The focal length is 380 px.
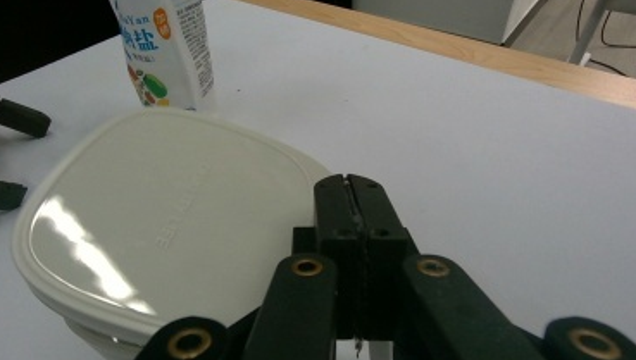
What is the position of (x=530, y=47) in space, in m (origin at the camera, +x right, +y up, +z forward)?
(0.954, 0.598, 1.698)

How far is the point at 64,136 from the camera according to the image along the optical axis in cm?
35.3

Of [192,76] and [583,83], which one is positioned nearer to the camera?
[192,76]

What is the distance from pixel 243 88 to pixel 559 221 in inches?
11.95

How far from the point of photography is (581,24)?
5.898 feet

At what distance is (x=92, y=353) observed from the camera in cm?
20.6

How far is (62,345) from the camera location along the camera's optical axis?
0.210 m

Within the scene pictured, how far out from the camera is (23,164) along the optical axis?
327 millimetres

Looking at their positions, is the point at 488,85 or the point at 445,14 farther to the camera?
the point at 445,14

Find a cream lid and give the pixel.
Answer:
[162, 219]

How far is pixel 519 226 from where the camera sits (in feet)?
0.818

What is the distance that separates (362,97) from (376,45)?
111 mm

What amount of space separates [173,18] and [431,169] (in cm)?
21.3

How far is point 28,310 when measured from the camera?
226 millimetres

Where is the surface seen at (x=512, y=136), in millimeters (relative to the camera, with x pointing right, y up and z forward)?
(162, 36, 313)

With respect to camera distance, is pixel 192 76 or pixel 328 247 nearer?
pixel 328 247

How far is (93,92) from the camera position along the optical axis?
40.7 centimetres

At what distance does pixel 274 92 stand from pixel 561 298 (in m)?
0.295
